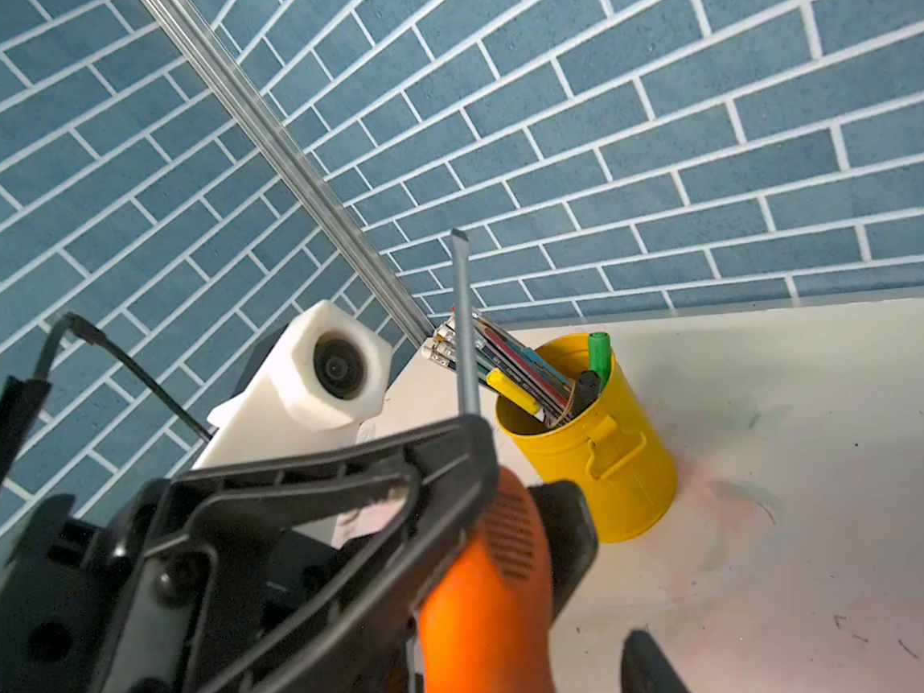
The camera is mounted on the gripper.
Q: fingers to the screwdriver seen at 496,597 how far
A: 0.9 inches
